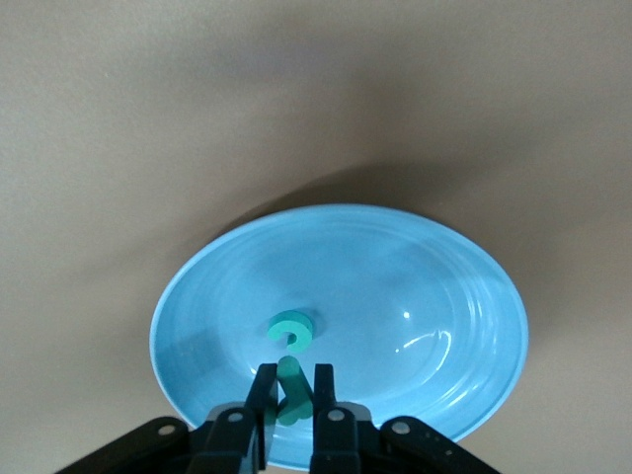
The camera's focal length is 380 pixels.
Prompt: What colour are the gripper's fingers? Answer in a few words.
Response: They are black.

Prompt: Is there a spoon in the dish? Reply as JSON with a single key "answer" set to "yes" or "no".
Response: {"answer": "no"}

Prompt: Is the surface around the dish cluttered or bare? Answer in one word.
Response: Bare

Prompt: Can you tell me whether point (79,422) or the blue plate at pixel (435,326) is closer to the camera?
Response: blue plate at pixel (435,326)

